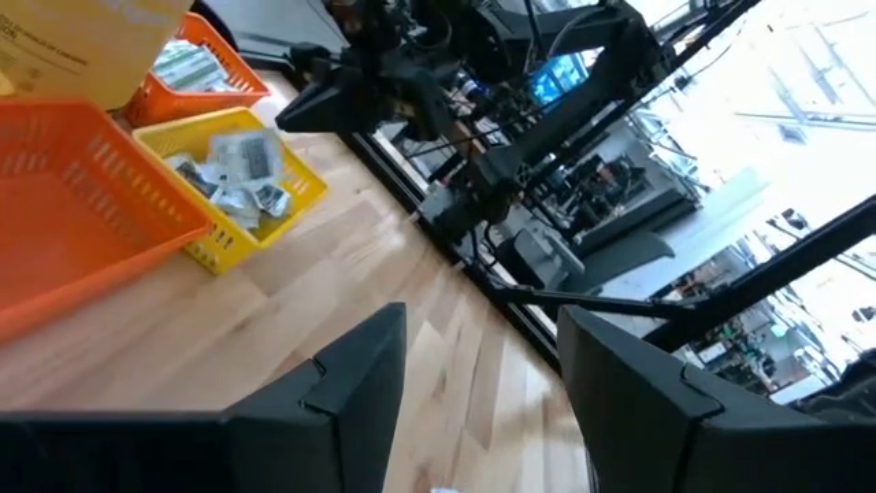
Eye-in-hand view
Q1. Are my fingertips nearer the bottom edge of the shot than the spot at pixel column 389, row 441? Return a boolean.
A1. false

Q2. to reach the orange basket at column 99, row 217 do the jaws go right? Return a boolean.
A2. false

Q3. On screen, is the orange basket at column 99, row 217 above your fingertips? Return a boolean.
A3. true

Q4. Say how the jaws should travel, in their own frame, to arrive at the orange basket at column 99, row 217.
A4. left by 23.8 cm; down by 2.3 cm; forward by 18.4 cm

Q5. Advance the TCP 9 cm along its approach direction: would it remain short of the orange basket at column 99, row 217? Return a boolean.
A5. true

